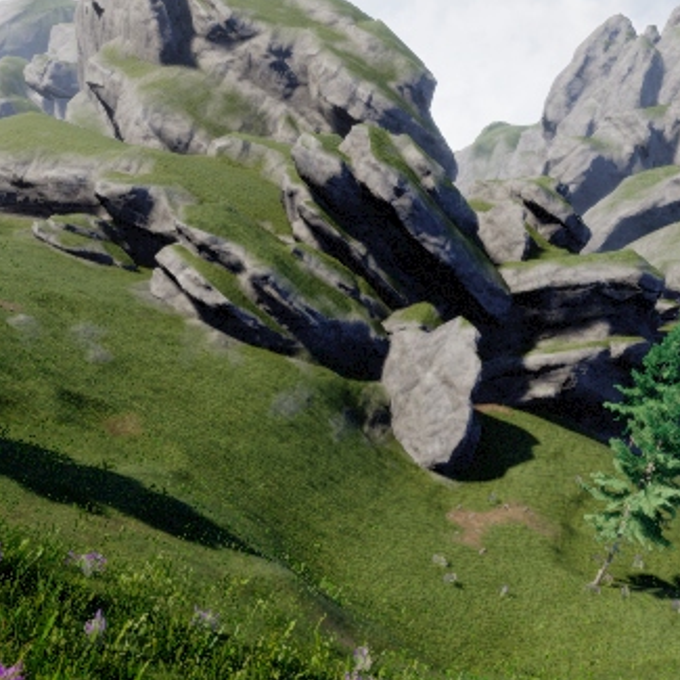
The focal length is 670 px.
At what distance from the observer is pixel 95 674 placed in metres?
11.9

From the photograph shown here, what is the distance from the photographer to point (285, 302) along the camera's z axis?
41175 mm

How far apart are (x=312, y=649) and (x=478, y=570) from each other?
47.9 feet

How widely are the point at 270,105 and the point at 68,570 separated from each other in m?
59.5

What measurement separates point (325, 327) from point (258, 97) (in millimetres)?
37010

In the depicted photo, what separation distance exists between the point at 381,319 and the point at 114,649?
33651 millimetres

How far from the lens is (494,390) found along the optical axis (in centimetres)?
4802

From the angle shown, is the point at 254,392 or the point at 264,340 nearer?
the point at 254,392

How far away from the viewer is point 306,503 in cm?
3166

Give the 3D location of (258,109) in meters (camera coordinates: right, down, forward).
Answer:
(-7.81, -23.44, 69.01)

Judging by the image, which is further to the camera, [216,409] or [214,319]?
[214,319]

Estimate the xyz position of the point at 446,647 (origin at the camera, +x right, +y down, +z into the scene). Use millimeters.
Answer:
(4095, 11349, 25019)

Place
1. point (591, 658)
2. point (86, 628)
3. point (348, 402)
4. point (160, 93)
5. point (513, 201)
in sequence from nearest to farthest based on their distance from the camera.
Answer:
point (86, 628), point (591, 658), point (348, 402), point (513, 201), point (160, 93)

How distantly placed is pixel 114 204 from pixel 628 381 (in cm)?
3940

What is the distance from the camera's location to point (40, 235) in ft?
150

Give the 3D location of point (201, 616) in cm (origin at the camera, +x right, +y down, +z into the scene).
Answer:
(-298, 622, 1623)

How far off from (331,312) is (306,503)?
46.7 feet

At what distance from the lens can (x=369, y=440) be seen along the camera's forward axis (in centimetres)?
3949

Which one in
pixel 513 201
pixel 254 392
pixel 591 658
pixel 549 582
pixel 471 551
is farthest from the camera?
pixel 513 201

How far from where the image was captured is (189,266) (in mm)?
41101

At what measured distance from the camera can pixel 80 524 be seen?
19.8 metres

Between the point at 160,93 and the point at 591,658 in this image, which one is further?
the point at 160,93

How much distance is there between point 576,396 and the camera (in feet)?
151
